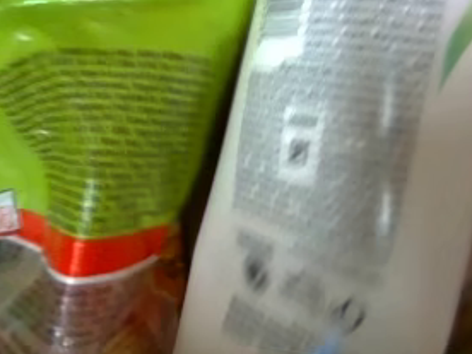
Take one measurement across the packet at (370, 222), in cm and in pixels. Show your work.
Actual size ≈ 5.0 cm
Edge pixels: (214, 184), (470, 247)
Apparent size = sqrt((470 - 214)^2 + (247 - 184)^2) = 264 px
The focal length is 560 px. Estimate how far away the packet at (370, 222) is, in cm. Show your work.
Distance = focal length * actual size / apparent size = 560 * 5.0 / 264 = 10.6 cm
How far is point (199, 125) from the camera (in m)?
0.128
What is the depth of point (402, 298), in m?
0.094
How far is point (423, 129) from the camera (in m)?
0.090
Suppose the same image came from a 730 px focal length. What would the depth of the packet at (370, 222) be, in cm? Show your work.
Distance = focal length * actual size / apparent size = 730 * 5.0 / 264 = 13.8 cm
